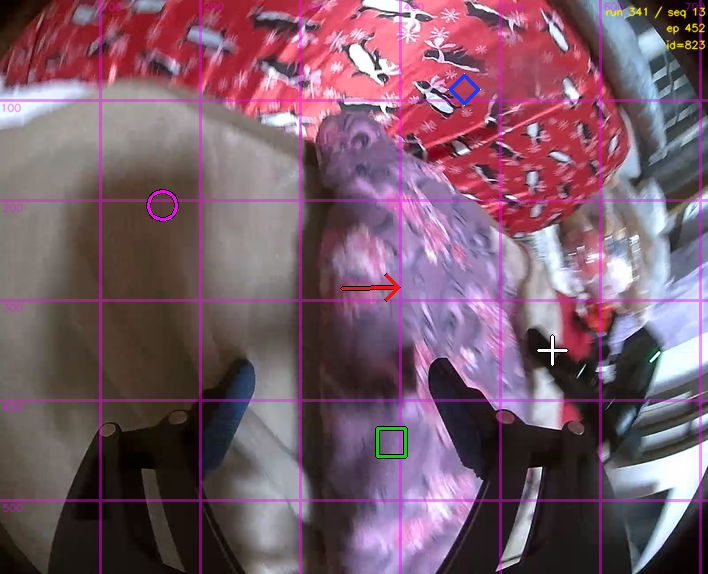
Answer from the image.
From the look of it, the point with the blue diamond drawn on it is 194 millimetres from the camera.
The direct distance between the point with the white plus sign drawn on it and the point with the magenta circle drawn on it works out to 315 millimetres.
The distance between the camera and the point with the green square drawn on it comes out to 98 millimetres.
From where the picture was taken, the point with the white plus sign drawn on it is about 197 millimetres away.
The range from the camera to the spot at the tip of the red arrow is 122 millimetres.
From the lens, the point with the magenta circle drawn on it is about 108 millimetres away.
